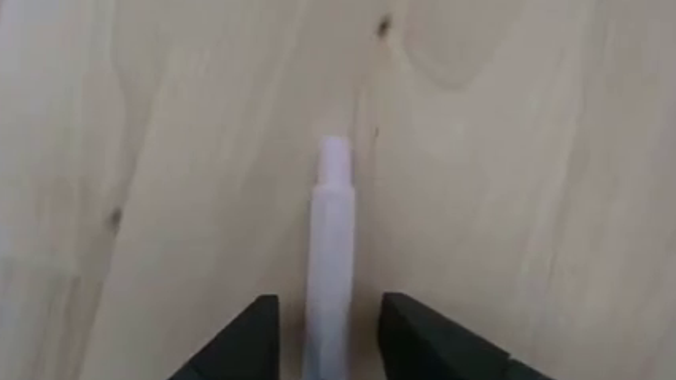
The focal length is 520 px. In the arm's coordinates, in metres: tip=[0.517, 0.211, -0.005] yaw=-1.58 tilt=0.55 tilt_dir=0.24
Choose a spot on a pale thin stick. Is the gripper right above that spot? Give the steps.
Pale thin stick: pixel (331, 258)
Spot straight below the gripper: (340, 320)
Gap right in the picture ≈ -0.001 m
Gap up in the picture ≈ 0.013 m
Picture right, in the arm's axes = (cos(yaw), sin(yaw)) = (cos(-1.58), sin(-1.58)) = (-0.009, -1.000)
Picture up, in the arm's axes = (-sin(yaw), cos(yaw)) = (1.000, -0.009)
Move = gap right · picture right + gap up · picture up = -0.001 · (-0.009, -1.000) + 0.013 · (1.000, -0.009) = (0.013, 0.001) m
Target = tip + move = (0.517, 0.211) + (0.013, 0.001) = (0.530, 0.212) m
Distance to move = √(0.013² + 0.001²) = 0.013 m
Lined up (within 0.02 m)? 0.013 < 0.02, so yes
